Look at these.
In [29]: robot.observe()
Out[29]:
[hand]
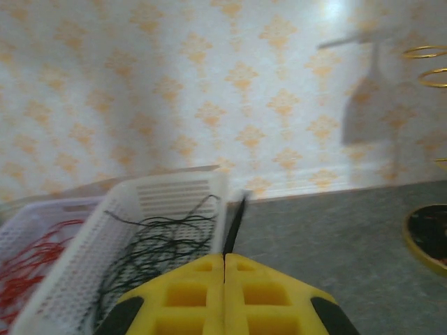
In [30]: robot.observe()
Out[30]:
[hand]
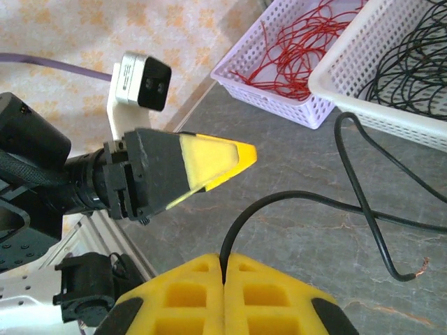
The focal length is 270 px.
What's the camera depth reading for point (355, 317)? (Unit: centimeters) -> 31.5
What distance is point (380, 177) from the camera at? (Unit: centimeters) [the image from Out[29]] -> 59.1
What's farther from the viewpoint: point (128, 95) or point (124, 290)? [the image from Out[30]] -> point (124, 290)
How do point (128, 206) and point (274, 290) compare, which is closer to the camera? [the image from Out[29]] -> point (274, 290)
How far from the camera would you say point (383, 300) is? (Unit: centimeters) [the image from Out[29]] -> 39.6
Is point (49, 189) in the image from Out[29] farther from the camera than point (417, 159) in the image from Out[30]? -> yes
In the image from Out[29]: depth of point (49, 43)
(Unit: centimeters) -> 48.6
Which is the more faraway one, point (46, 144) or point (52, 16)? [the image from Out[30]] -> point (52, 16)
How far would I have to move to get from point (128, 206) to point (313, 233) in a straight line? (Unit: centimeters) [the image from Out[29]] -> 39.7
